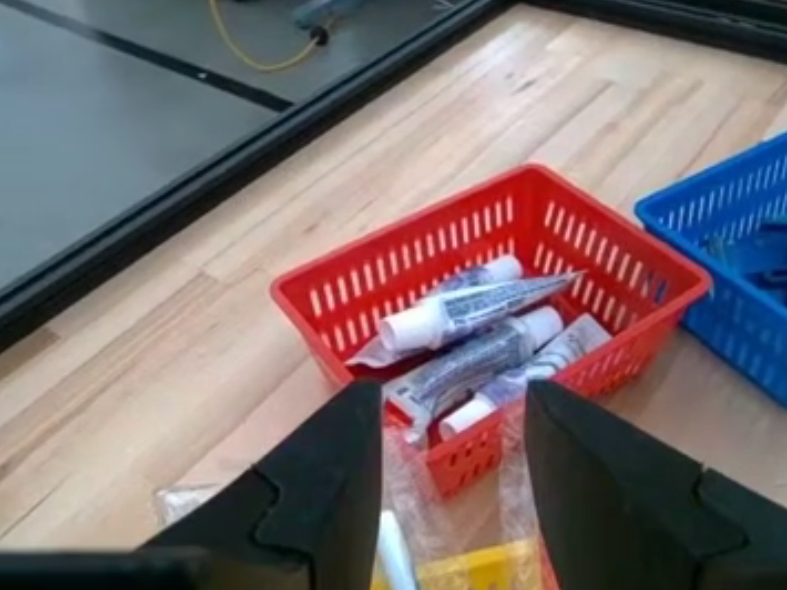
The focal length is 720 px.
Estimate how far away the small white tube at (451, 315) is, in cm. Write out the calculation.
Actual size ~ 8.9 cm
Edges: (382, 341), (558, 275)
Size in the image = sqrt((558 - 382)**2 + (341 - 275)**2) = 188 px
Depth = focal length * actual size / size in the image = 720 * 8.9 / 188 = 34.1 cm
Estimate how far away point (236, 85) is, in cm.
230.8
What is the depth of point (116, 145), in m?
2.083
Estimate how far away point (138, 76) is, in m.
2.391
